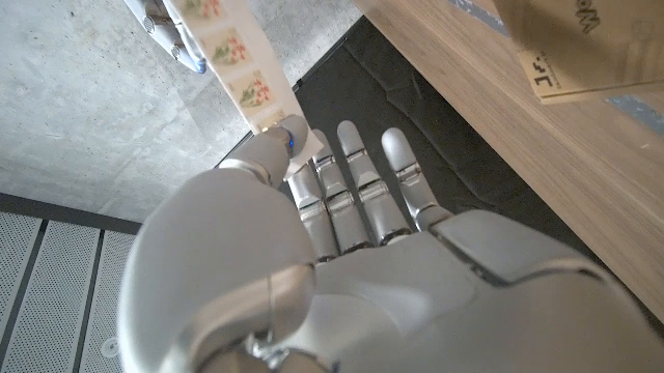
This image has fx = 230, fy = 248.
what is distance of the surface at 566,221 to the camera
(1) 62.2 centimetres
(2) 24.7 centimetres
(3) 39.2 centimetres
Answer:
(3)
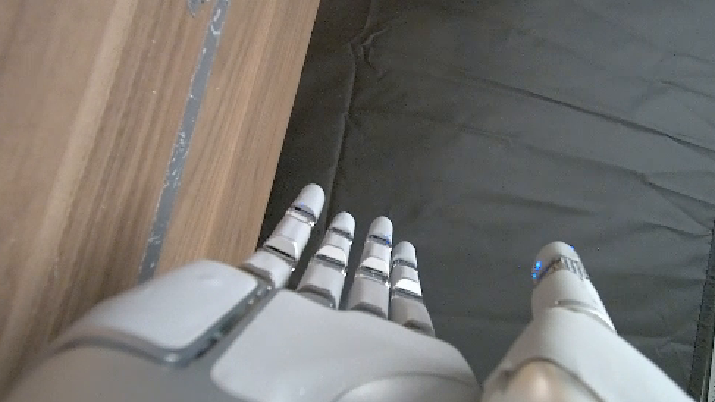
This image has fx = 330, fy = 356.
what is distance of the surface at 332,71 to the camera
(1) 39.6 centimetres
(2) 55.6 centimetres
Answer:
(2)
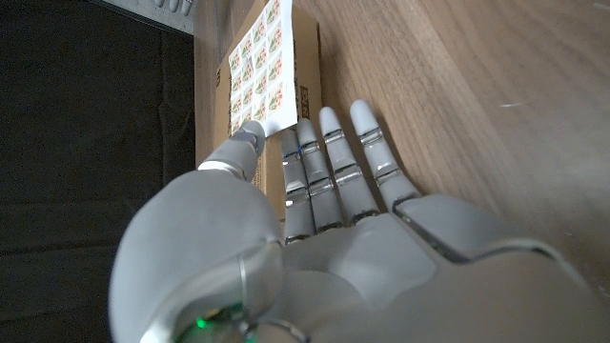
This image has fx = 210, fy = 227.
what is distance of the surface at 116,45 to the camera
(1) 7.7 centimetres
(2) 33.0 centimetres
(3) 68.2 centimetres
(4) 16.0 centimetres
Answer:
(3)
